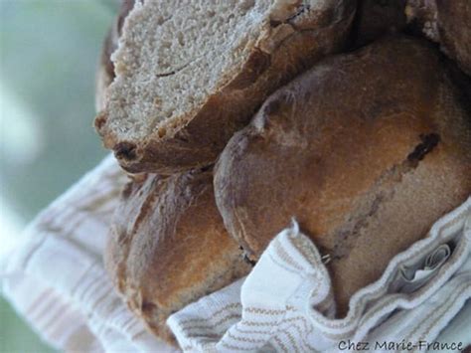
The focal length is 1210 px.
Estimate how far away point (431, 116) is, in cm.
59.2
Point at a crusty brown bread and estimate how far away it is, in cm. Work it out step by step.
Position in the image: (170, 247)
Edge pixels: (156, 334), (180, 175)
Apparent span = √((180 - 156)² + (334 - 175)²) = 161 px
Physical span ≈ 9.0 cm
Depth = focal length × physical span / apparent span = 1210 × 9.0 / 161 = 67.6 cm
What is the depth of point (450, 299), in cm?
59.3
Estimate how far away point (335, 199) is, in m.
0.589
